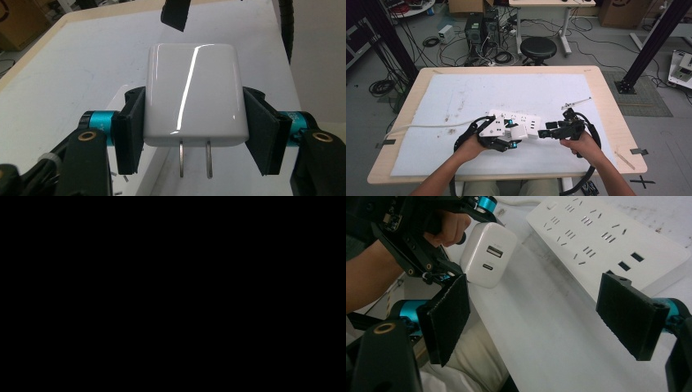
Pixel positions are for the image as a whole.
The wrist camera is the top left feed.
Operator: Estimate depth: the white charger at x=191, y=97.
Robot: 0.082 m.
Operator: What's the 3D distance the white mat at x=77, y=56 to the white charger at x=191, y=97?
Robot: 0.384 m.
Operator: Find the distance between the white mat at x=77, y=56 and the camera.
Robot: 0.395 m.
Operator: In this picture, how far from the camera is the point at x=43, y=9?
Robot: 2.638 m.
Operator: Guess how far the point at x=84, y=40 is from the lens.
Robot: 0.432 m.
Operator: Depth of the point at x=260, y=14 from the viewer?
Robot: 0.337 m.
